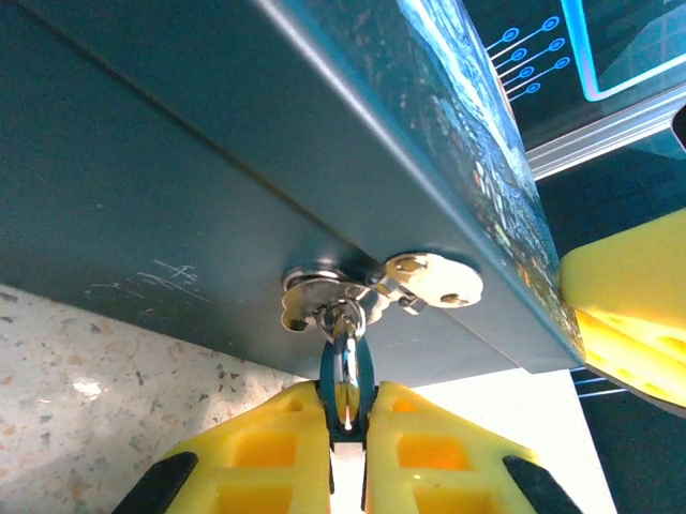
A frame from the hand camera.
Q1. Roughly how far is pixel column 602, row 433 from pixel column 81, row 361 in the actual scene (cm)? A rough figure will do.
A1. 68 cm

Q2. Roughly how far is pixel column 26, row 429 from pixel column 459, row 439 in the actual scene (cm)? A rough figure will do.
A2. 7 cm

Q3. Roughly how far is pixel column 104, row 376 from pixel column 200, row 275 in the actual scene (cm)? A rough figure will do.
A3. 3 cm

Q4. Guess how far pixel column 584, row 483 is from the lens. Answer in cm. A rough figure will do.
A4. 41 cm

